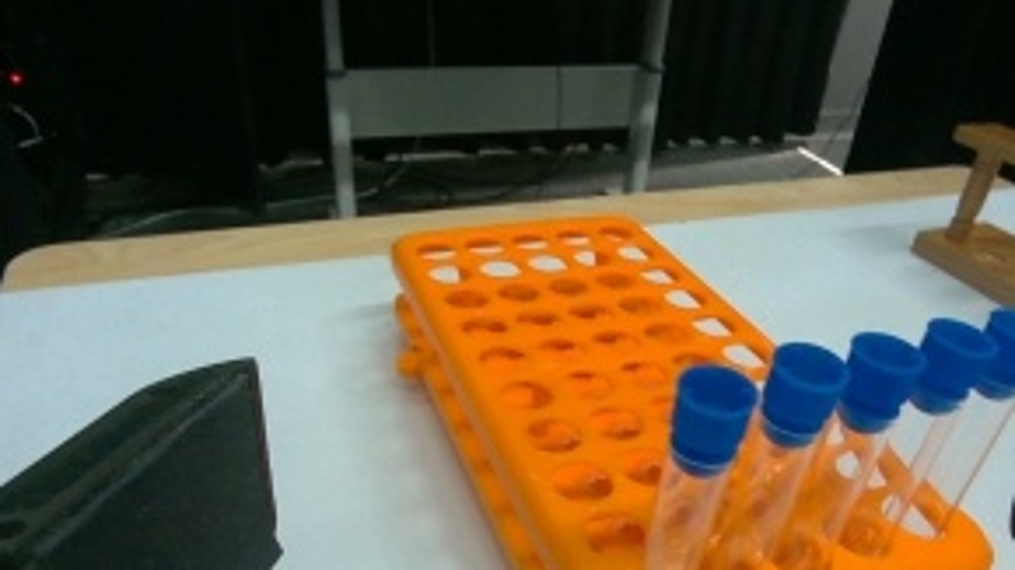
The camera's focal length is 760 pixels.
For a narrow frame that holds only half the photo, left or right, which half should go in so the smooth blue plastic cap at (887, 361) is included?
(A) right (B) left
A
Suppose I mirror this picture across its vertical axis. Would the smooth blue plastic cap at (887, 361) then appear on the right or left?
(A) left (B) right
A
